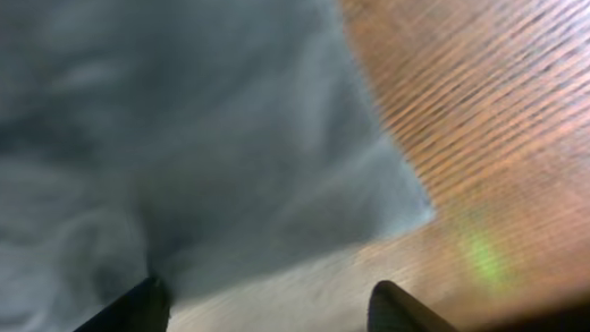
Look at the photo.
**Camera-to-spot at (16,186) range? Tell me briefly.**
It's 95 mm away.

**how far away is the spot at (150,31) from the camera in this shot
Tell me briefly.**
Close to 66 mm.

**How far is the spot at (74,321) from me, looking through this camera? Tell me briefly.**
146 mm from the camera.

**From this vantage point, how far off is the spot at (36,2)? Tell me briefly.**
It's 63 mm away.

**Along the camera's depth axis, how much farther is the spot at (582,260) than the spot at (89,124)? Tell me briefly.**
About 22 mm.

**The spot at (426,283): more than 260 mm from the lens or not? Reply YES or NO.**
NO.

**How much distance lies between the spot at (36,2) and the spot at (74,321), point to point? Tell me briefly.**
Roughly 134 mm in a straight line.

